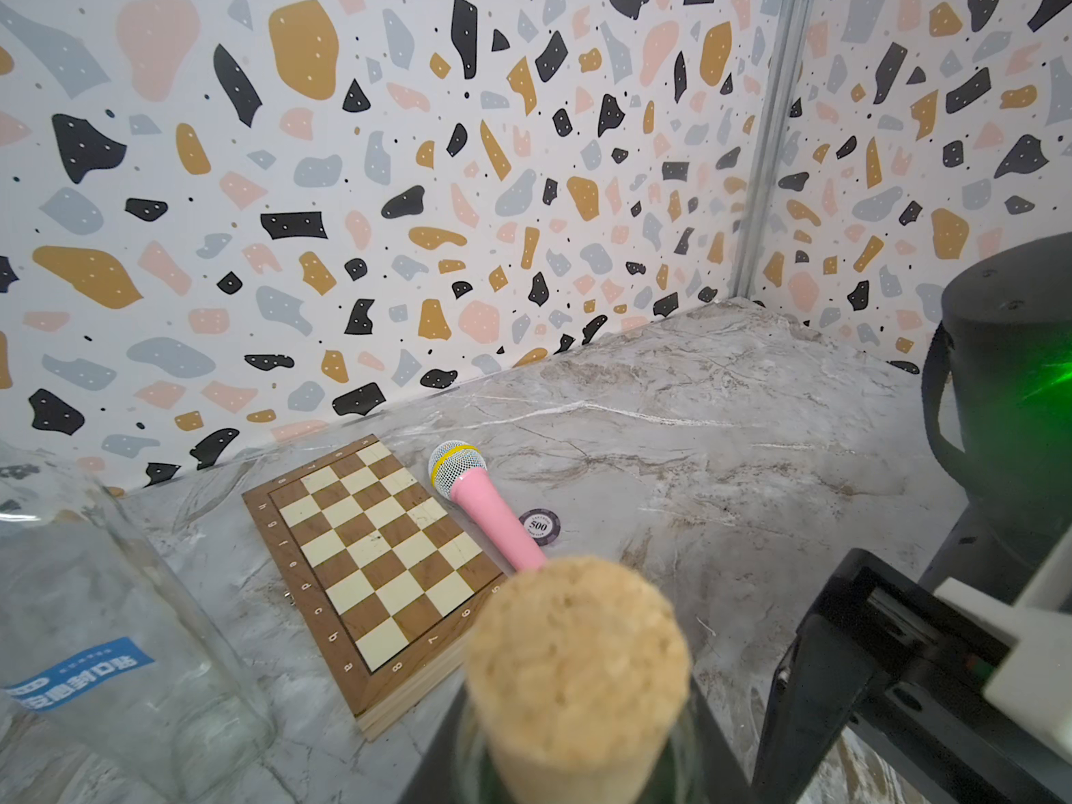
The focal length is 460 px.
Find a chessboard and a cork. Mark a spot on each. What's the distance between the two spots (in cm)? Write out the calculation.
Chessboard: at (392, 580), depth ≈ 33.5 cm
Cork: at (614, 702), depth ≈ 6.3 cm
Offset across the image ≈ 16.1 cm
Depth offset = 33.5 - 6.3 = 27.2 cm
Distance = √(offset across the image² + depth offset²) = √(16.1² + 27.2²) = 31.6 cm
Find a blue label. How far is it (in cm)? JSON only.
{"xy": [73, 677], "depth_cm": 18.2}
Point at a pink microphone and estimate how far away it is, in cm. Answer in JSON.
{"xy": [460, 477], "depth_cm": 40.2}
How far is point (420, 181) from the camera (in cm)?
48.7
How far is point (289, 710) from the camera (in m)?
0.30
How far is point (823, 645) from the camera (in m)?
0.14
